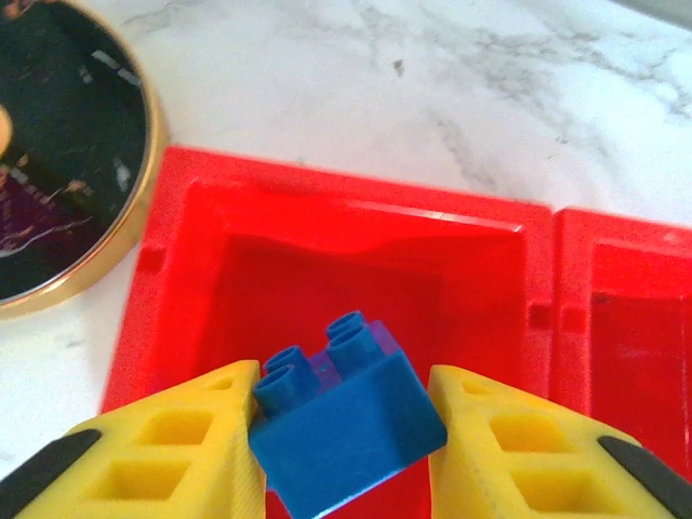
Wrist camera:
Question: From where this photo was taken, how far away is the tilted blue brick at <344, 415> (centimeters)? Round it.
Answer: 8

Question: Distance of the black gold-rimmed disc at <54, 151> from the lens (centimeters)? Round it.
Answer: 18

Question: please estimate depth for the spot at <96, 120>
Answer in centimeters. Round it.
Answer: 18

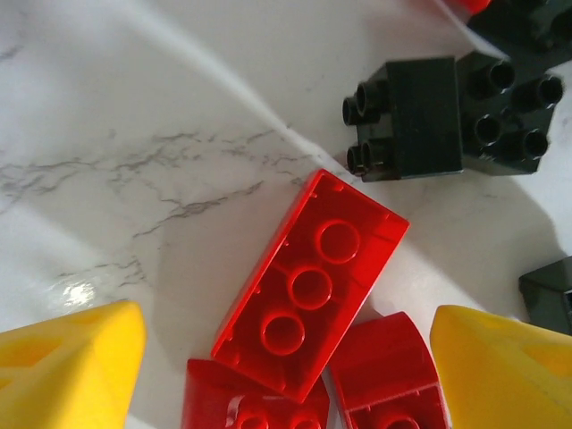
Question: From where this photo was taken, how far away is the oblong red brick at <309, 286> (centimeters)? Round it.
Answer: 11

Question: Distance of the spot at <452, 271> from the lens (centimeters)? Round it.
Answer: 13

Question: please estimate depth for the spot at <157, 283>
Answer in centimeters. Round it.
Answer: 12

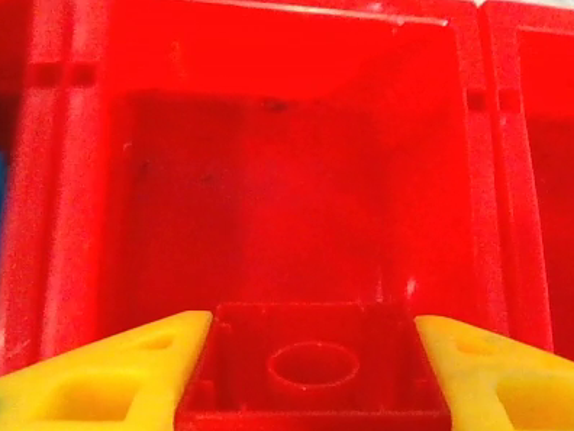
Question: From where this photo was taken, how far away is the spot at <134, 363> (centimeters)? Round it.
Answer: 8

Question: Distance of the spot at <429, 129> from the lens (centimeters)? Round it.
Answer: 18

Question: please estimate depth for the red square plastic brick at <312, 382>
Answer in centimeters. Round it.
Answer: 9

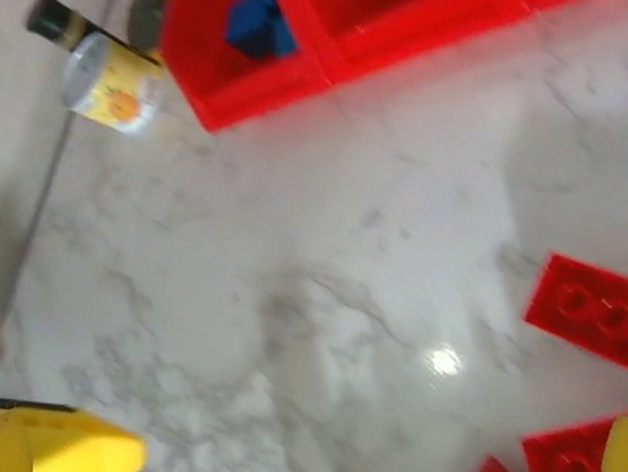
Question: From where this photo was taken, how far away is the flat red plate at <625, 320> (centimeters)? Round it.
Answer: 22

Question: Distance of the spot at <601, 256> from the lens (centimeters)? Round it.
Answer: 25

Question: please estimate depth for the spot at <545, 435>
Answer in centimeters. Round it.
Answer: 23

